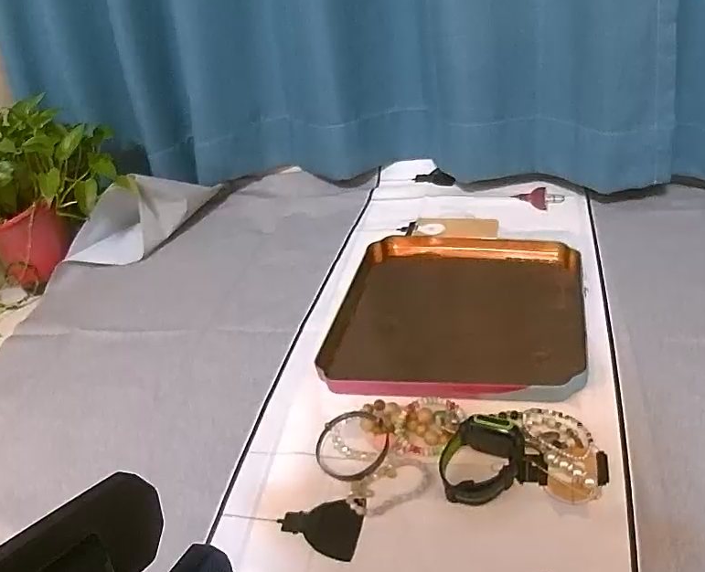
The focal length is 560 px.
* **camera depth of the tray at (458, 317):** 58.1 cm
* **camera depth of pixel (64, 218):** 82.8 cm
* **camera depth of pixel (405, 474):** 42.5 cm
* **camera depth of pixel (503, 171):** 78.6 cm
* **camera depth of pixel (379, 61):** 80.6 cm
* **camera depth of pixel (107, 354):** 65.6 cm
